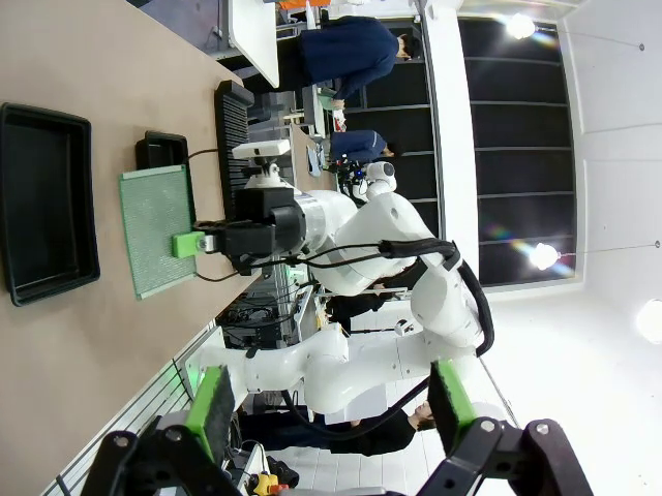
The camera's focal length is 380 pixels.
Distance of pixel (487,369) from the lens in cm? About 374 cm
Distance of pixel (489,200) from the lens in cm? About 512 cm
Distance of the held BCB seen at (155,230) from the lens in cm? About 33 cm
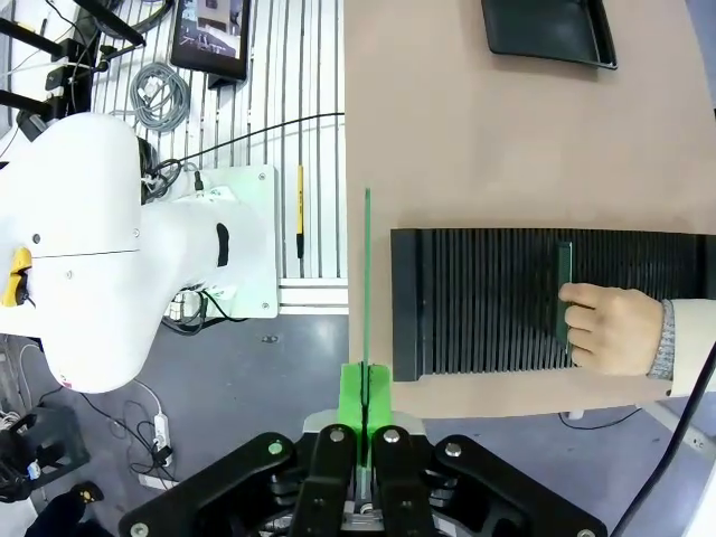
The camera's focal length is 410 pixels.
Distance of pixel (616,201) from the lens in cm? About 46 cm
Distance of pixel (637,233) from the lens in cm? About 44 cm
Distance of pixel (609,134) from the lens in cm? About 45 cm
